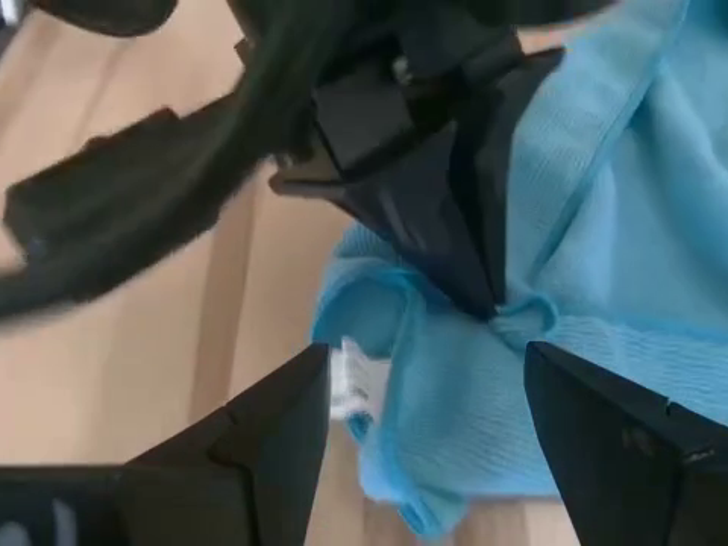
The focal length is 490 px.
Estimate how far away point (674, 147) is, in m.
0.194
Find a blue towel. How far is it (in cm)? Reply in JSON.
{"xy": [687, 196], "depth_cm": 18.4}
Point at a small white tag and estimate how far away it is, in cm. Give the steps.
Location: (360, 373)
Edges: (356, 414), (361, 351)
Apparent span = √((361 - 356)² + (414 - 351)²) = 63 px
Actual span ≈ 1.9 cm
Depth = focal length · actual span / apparent span = 490 · 1.9 / 63 = 14.8 cm
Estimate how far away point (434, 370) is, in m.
0.154
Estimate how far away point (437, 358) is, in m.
0.156
